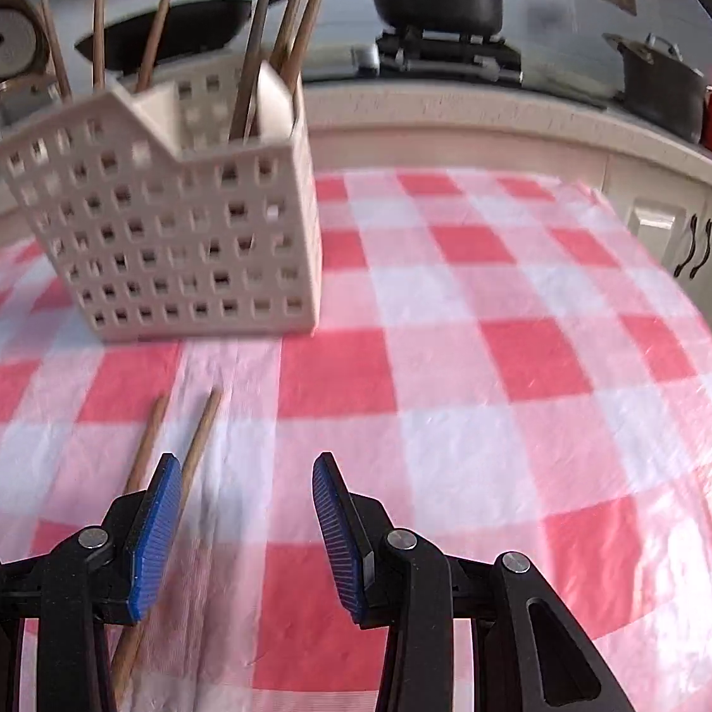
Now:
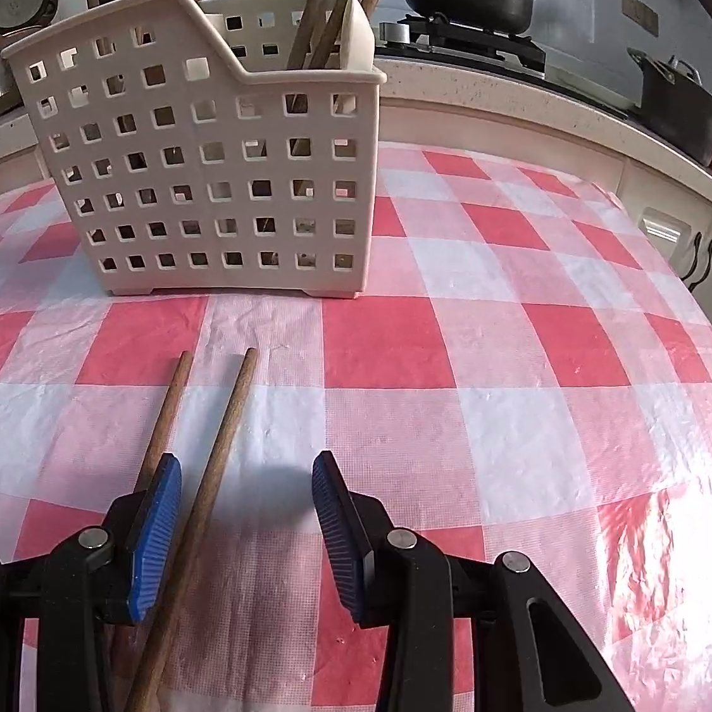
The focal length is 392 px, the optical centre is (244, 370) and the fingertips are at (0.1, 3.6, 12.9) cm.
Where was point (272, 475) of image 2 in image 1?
[226, 495]
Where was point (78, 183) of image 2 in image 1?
[64, 254]
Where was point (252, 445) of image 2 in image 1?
[212, 471]
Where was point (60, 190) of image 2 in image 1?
[50, 260]
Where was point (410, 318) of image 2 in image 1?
[360, 349]
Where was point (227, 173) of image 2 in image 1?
[181, 237]
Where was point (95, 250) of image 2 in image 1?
[87, 308]
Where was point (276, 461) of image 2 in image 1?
[230, 484]
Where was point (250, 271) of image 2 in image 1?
[215, 318]
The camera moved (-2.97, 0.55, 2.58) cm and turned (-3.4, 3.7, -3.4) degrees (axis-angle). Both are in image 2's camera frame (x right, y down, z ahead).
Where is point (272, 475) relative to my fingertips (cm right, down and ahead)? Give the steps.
In image 1: (226, 495)
Lens distortion: small
With the camera's turn undone = (226, 495) rotated by (3.4, -3.7, 3.4) degrees = (194, 468)
Shift in x = 194 - 272 = -78 px
Pixels from centre = 194 - 244 = -50 px
Depth = (focal length * move right - pixels from centre * move ahead) / shift = (392 * (-2.97) - (-50) * 2.58) / (-78) = (-1164.24 - (-129)) / (-78) = -1035.24 / (-78) = 13.3 cm
Right of the camera = (x - centre x) * depth / focal length = (272 - 244) * 13.3 / 392 = 1.0 cm
Down from the camera = (y - centre y) * depth / focal length = (475 - 370) * 13.3 / 392 = 3.6 cm
From the fingertips = (right, down, depth) - fingertips = (1.0, 3.6, 13.3) - (0.1, 3.6, 12.9) = (0.9, 0.0, 0.4) cm
Between the fingers? yes
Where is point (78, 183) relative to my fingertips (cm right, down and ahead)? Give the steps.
In image 1: (64, 254)
Lens distortion: significant, but it mostly cancels in the depth
With the camera's turn undone = (64, 254) rotated by (3.4, -3.7, 3.4) degrees = (37, 212)
Shift in x = 37 - 78 = -41 px
Pixels from centre = 37 - 244 = -207 px
Depth = (focal length * move right - pixels from centre * move ahead) / shift = (392 * (-2.97) - (-207) * 2.58) / (-41) = (-1164.24 - (-534.06)) / (-41) = -630.18 / (-41) = 15.4 cm
Right of the camera: about -7.6 cm
Down from the camera: about -8.6 cm
From the fingertips = (right, down, depth) - fingertips = (-7.6, -8.6, 15.4) - (0.1, 3.6, 12.9) = (-7.7, -12.2, 2.5) cm
Between the fingers? no
